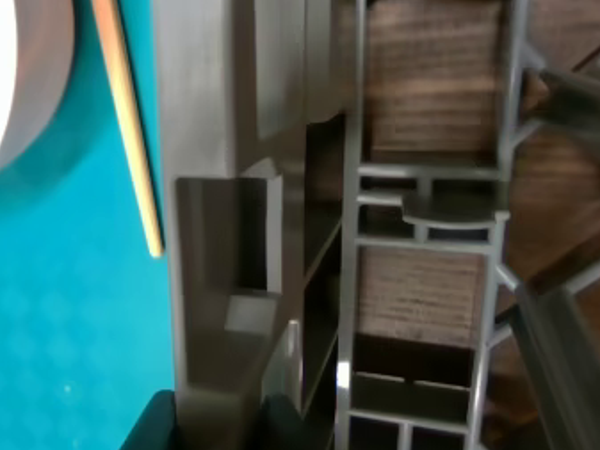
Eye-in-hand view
Q: depth of the point at (415, 150)
A: 160 millimeters
Q: depth of the point at (387, 173)
A: 154 millimeters
Q: depth of the point at (346, 143)
A: 153 millimeters
Q: depth of the point at (387, 246)
A: 164 millimeters
Q: depth of the point at (246, 45)
A: 72 millimeters
